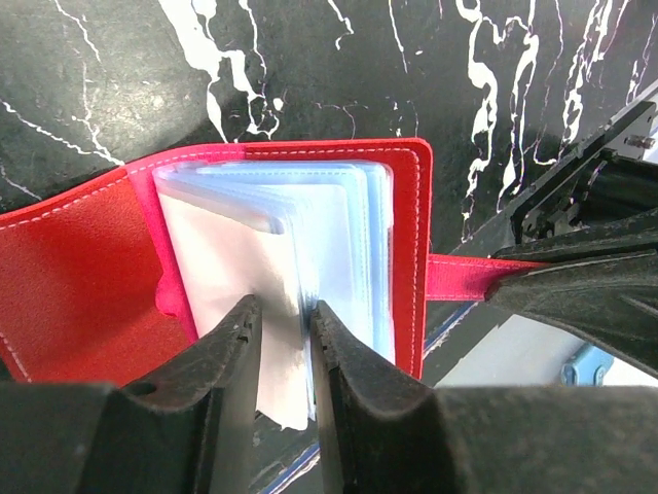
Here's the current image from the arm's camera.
From the camera, how far is the spot at column 145, row 36? Round it.
The camera is 13 cm from the spot at column 145, row 36.

From the camera, how far is the spot at column 452, row 273? Round it.
The camera is 16 cm from the spot at column 452, row 273.

From the camera, how far is the spot at column 266, row 401? Round it.
The camera is 16 cm from the spot at column 266, row 401.

From the camera, how far is the spot at column 169, row 205? Round it.
The camera is 14 cm from the spot at column 169, row 205.

From the camera, how far is the spot at column 411, row 319? Round it.
The camera is 17 cm from the spot at column 411, row 319.

From the camera, how far is the spot at column 443, row 325? Round it.
The camera is 33 cm from the spot at column 443, row 325.

please estimate depth for the spot at column 187, row 144
Round it.
Looks like 15 cm.

